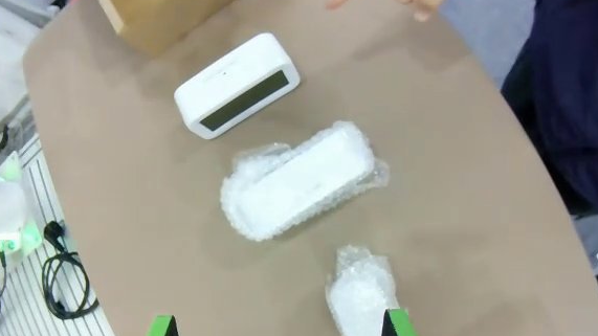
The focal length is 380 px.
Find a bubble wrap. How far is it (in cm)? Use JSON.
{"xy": [280, 185], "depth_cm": 35.9}
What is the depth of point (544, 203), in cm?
36.6
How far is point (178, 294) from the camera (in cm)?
47.1
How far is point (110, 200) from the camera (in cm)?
50.4
